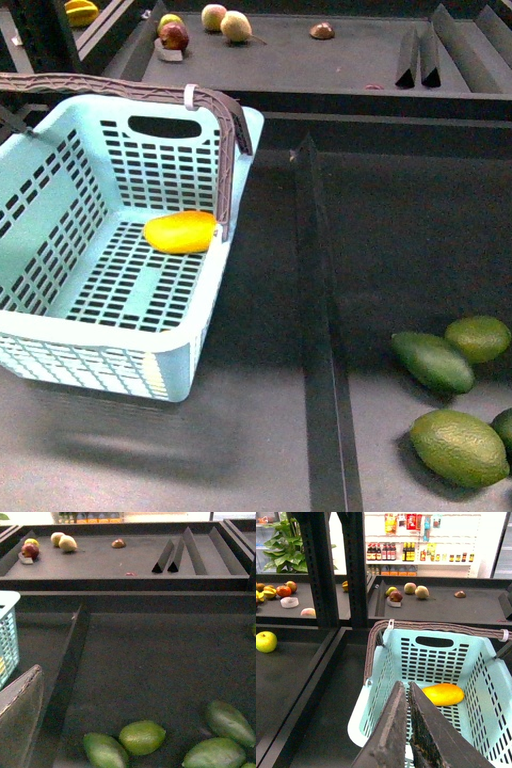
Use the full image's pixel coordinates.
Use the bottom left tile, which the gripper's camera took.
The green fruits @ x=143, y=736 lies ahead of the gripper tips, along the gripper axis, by 8.7 inches.
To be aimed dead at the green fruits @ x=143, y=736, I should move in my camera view down.
